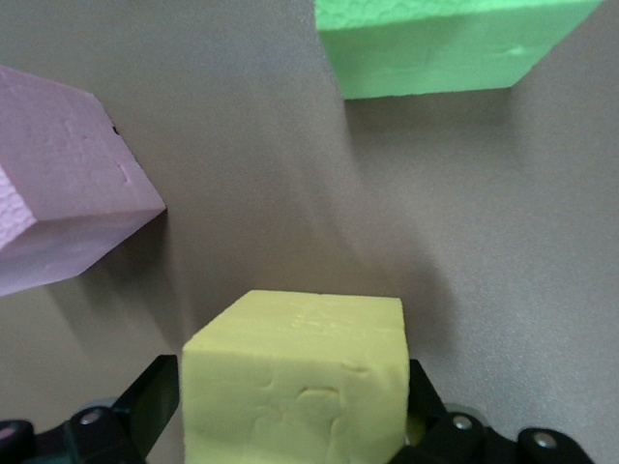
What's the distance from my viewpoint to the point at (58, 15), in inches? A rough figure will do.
6 in
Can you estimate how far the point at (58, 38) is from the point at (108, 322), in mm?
128 mm
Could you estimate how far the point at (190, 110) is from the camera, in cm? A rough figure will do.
16 cm
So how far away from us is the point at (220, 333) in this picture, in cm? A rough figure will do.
11 cm
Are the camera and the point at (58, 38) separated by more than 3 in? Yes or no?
yes
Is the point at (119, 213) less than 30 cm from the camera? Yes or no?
yes
